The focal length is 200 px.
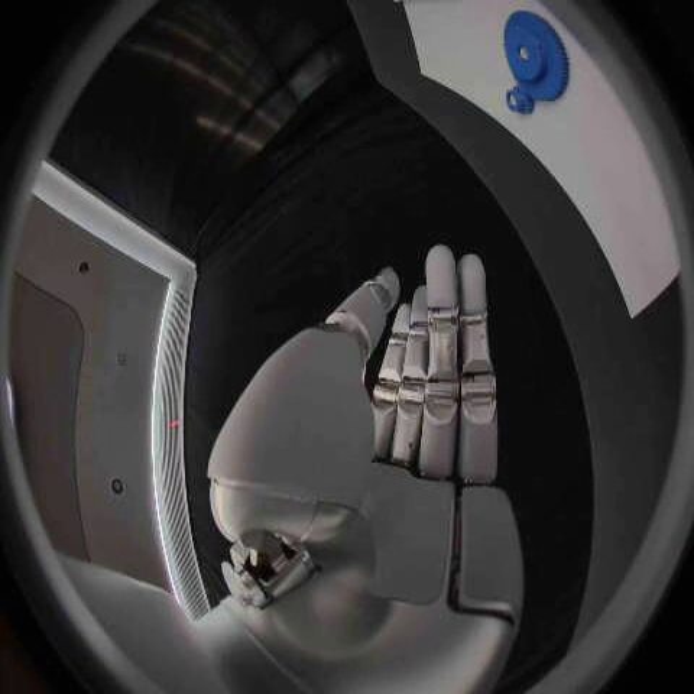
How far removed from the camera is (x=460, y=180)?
50.1 centimetres

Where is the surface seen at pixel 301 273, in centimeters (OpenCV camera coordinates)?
(-20.2, -24.7, 77.6)

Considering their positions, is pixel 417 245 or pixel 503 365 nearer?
pixel 503 365

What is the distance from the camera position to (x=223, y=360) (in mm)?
1012

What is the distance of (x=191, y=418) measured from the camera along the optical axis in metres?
1.208

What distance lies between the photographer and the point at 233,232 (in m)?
1.203

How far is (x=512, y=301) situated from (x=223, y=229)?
1851 mm

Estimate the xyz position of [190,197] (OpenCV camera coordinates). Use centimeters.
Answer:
(-115.6, -87.6, 97.3)

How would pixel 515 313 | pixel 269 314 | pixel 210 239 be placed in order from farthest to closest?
1. pixel 210 239
2. pixel 269 314
3. pixel 515 313

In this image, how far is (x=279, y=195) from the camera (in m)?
0.965

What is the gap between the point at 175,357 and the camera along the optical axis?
1.292m

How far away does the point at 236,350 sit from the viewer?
94.8 cm

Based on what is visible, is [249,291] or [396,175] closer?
[396,175]

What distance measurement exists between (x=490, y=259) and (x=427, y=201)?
0.261 metres

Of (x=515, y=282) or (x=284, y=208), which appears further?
(x=284, y=208)

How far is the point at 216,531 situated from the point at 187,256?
190.0cm

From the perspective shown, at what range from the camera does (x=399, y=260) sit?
1.901 feet

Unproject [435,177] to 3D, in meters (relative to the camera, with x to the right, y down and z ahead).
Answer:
(0.295, -0.475, 0.545)

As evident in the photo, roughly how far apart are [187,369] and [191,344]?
17.8 cm

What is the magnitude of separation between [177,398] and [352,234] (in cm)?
169.7

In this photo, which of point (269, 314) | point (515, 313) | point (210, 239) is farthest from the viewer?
point (210, 239)

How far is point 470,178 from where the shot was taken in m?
0.482

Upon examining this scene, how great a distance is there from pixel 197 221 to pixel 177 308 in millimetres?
640
